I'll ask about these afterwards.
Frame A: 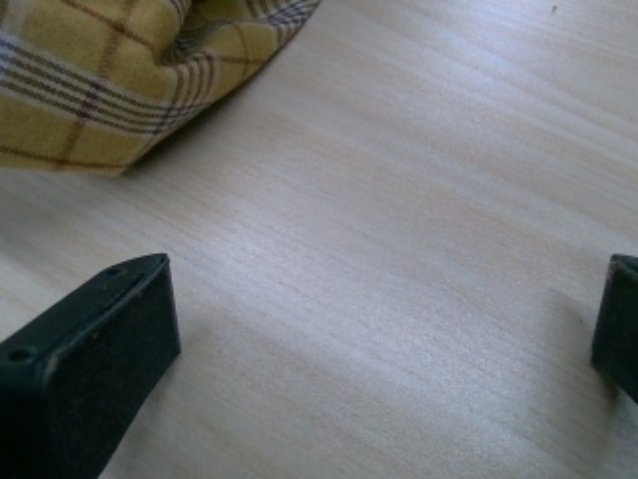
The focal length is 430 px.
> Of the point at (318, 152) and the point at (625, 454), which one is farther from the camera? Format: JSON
{"result": "point at (318, 152)"}
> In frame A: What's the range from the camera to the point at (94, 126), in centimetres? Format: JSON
{"result_cm": 9.2}
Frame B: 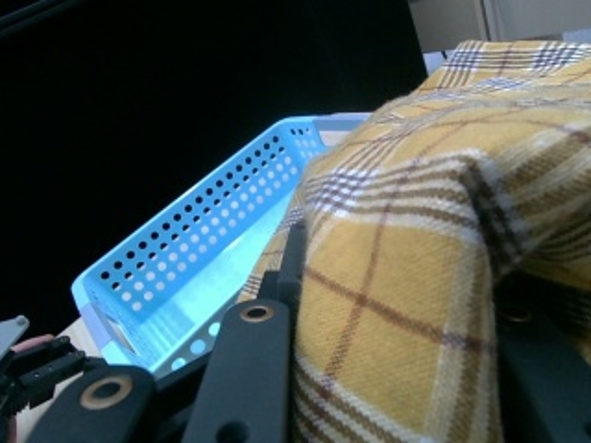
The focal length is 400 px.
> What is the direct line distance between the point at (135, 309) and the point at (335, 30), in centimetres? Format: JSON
{"result_cm": 133.4}
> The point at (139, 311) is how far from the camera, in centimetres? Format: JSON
{"result_cm": 42.9}
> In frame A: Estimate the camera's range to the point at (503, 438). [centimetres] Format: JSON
{"result_cm": 8.8}
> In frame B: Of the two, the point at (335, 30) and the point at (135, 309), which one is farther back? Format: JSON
{"result": "point at (335, 30)"}
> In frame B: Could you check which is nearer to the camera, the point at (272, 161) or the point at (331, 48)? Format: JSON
{"result": "point at (272, 161)"}
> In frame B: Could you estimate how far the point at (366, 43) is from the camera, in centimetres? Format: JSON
{"result_cm": 147.5}
